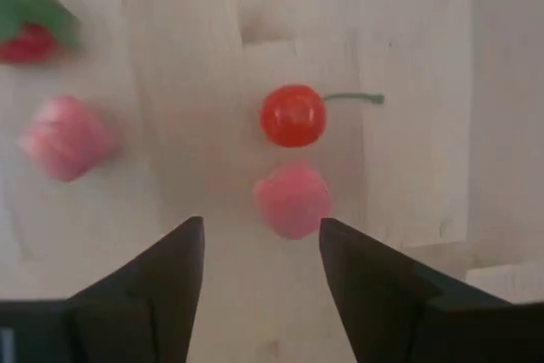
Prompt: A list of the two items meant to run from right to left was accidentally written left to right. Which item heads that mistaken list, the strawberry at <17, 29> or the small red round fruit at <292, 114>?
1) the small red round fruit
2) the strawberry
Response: 2)

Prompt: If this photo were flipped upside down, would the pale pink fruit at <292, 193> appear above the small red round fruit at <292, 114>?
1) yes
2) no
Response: 1)

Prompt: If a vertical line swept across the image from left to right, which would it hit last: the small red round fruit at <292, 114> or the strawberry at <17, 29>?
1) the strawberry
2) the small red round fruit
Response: 2)

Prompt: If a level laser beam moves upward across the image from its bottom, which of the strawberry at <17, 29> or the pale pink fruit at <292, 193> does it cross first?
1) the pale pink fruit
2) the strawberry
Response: 1)

